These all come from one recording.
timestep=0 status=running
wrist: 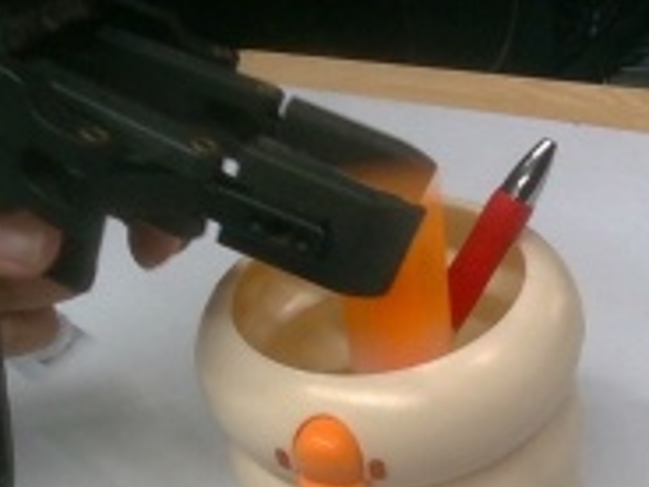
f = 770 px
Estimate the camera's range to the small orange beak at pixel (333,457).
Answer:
About 6.5 in
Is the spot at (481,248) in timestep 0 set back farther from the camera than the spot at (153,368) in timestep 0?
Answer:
No
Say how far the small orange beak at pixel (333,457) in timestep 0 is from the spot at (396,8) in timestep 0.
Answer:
About 65.1 in
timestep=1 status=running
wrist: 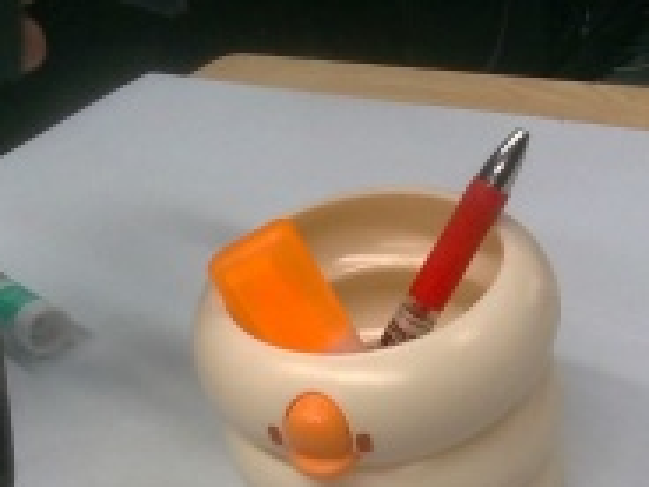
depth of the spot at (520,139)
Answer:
About 8.1 in
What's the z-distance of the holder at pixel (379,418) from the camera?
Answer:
About 6.9 in
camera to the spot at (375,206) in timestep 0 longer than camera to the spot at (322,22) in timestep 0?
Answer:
No
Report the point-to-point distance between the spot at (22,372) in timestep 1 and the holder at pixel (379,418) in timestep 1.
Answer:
About 9.9 in
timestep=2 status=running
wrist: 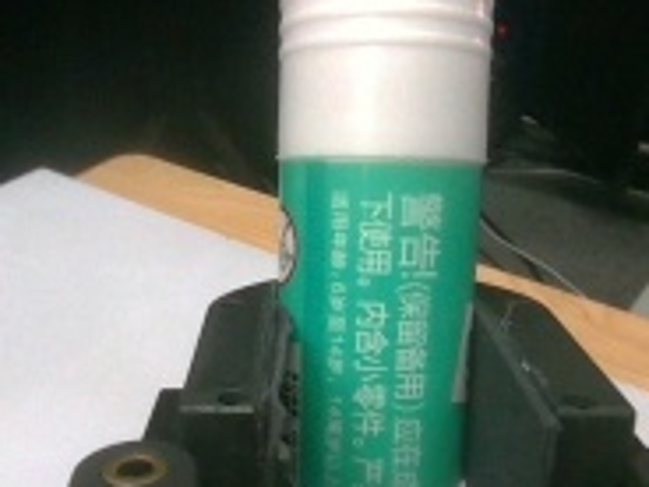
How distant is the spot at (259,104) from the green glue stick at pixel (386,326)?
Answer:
About 63.3 in
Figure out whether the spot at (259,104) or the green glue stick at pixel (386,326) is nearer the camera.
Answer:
The green glue stick at pixel (386,326)
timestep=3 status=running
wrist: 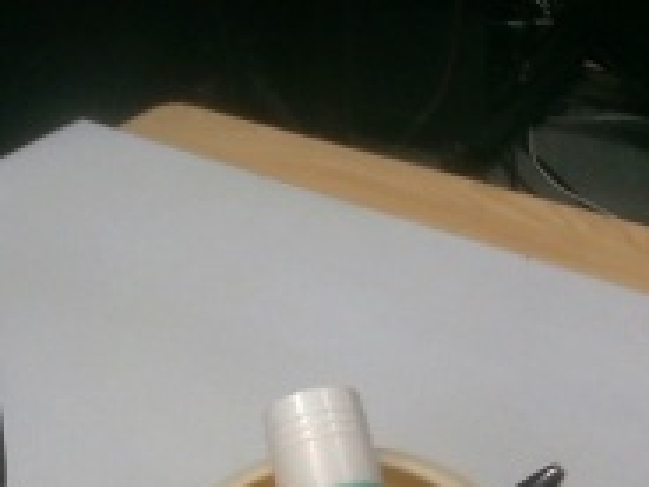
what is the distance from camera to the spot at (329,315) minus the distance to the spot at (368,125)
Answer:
About -52.1 in
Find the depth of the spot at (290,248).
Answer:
About 18.3 in
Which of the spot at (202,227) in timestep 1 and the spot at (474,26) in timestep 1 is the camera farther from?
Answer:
The spot at (474,26) in timestep 1
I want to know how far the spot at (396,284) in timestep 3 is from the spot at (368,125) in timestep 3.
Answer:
About 52.6 in
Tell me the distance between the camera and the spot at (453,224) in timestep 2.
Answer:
About 3.6 in
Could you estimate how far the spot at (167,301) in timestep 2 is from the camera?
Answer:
About 18.5 in
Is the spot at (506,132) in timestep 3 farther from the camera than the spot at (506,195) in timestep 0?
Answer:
Yes
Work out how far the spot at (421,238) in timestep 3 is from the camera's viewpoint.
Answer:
About 18.3 in
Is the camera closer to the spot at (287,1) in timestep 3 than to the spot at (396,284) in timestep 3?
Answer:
No
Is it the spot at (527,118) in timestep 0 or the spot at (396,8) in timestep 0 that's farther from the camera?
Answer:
The spot at (396,8) in timestep 0
